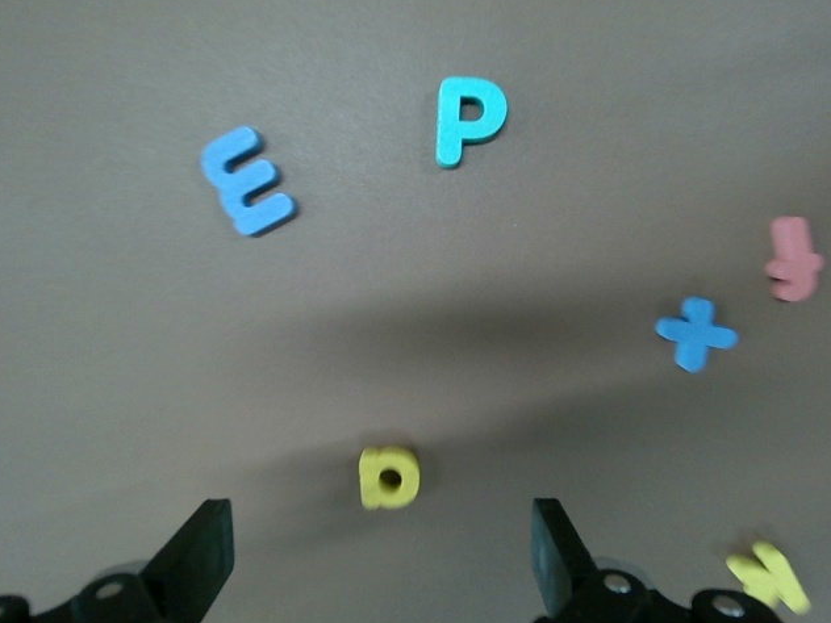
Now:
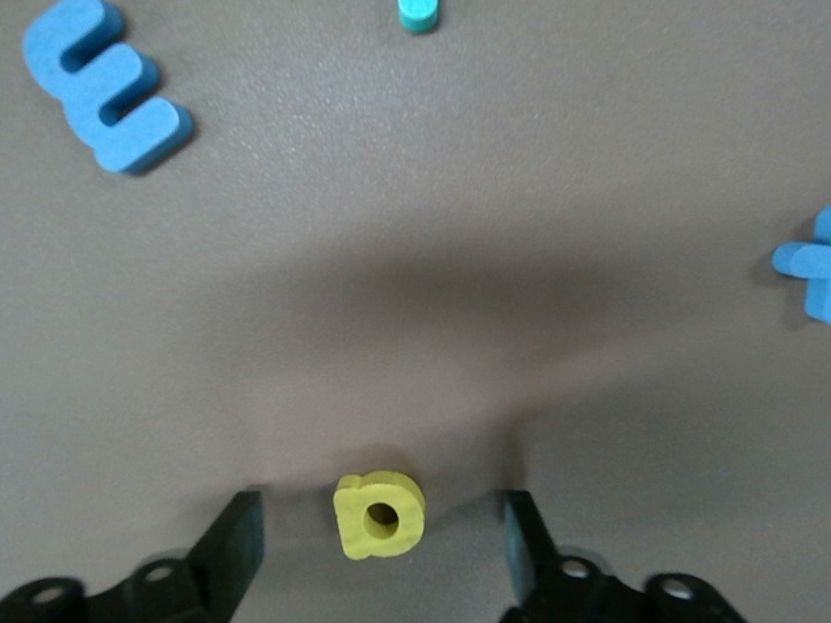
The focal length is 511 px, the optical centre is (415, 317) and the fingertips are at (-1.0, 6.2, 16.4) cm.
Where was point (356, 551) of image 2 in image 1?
[370, 502]
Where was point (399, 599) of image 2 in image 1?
[396, 541]
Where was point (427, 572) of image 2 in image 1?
[418, 521]
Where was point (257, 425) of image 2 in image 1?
[309, 409]
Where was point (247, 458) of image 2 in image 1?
[299, 432]
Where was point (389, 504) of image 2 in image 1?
[396, 469]
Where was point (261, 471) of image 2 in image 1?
[307, 441]
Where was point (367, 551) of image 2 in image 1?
[378, 503]
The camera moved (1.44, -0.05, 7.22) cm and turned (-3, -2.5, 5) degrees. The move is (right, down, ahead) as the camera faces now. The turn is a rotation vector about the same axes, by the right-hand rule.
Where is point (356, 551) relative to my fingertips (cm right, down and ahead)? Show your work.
Match in image 1: (370, 502)
Lens distortion: small
Corrected for the turn = (370, 502) rotated by (3, 2.5, -5) degrees = (408, 474)
Disparity in y = 474 - 551 = -77 px
Pixels from centre = 474 - 317 = 157 px
Depth = (focal length * move down - pixels from centre * move ahead) / disparity = (511 * (-0.05) - 157 * 7.22) / (-77) = (-25.55 - 1133.54) / (-77) = -1159.09 / (-77) = 15.1 cm
Right of the camera = (x - centre x) * depth / focal length = (356 - 415) * 15.1 / 511 = -1.7 cm
Down from the camera = (y - centre y) * depth / focal length = (551 - 317) * 15.1 / 511 = 6.9 cm
From the fingertips = (right, down, depth) - fingertips = (-1.7, 6.9, 15.1) - (-1.0, 6.2, 16.4) = (-0.7, 0.7, -1.3) cm
Between the fingers? yes
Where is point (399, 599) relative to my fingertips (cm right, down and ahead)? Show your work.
Match in image 1: (396, 541)
Lens distortion: small
Corrected for the turn = (396, 541) rotated by (3, 2.5, -5) degrees = (436, 510)
Disparity in y = 510 - 599 = -89 px
Pixels from centre = 510 - 317 = 193 px
Depth = (focal length * move down - pixels from centre * move ahead) / disparity = (511 * (-0.05) - 193 * 7.22) / (-89) = (-25.55 - 1393.46) / (-89) = -1419.01 / (-89) = 15.9 cm
Right of the camera = (x - centre x) * depth / focal length = (399 - 415) * 15.9 / 511 = -0.5 cm
Down from the camera = (y - centre y) * depth / focal length = (599 - 317) * 15.9 / 511 = 8.8 cm
From the fingertips = (right, down, depth) - fingertips = (-0.5, 8.8, 15.9) - (-1.0, 6.2, 16.4) = (0.5, 2.6, -0.5) cm
Between the fingers? no
